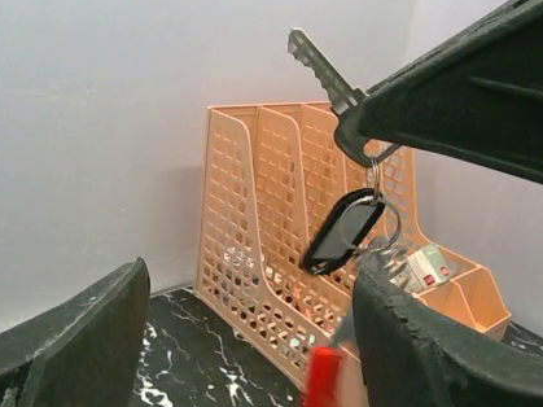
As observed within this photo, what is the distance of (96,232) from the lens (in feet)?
2.192

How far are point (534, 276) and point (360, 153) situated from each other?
0.747 m

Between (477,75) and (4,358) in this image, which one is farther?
(477,75)

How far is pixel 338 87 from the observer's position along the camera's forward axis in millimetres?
170

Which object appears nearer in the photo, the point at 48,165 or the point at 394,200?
the point at 48,165

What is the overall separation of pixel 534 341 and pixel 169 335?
0.522 metres

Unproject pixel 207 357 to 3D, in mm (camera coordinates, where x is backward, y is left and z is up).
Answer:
(-618, 78, -189)

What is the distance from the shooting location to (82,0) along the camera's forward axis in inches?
22.33

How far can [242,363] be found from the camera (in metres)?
0.614

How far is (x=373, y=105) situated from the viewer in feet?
0.536

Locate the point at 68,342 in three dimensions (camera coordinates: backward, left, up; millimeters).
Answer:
(-87, 36, -24)

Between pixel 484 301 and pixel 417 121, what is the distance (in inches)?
25.51

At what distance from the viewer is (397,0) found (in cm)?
88.5

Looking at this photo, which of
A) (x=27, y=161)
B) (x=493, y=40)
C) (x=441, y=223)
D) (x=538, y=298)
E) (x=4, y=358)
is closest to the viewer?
(x=4, y=358)

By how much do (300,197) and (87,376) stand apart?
1.869 ft

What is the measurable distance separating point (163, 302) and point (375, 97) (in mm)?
604

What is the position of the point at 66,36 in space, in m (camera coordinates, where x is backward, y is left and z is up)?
(-0.569, 0.232, 0.188)

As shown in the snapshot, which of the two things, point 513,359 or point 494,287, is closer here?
point 513,359

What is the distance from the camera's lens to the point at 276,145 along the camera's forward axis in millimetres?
680

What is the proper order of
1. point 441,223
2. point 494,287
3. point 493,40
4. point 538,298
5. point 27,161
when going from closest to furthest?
point 493,40
point 27,161
point 494,287
point 538,298
point 441,223

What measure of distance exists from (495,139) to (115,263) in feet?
2.055

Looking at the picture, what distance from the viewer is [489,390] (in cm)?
6.4

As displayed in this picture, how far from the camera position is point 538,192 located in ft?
2.557
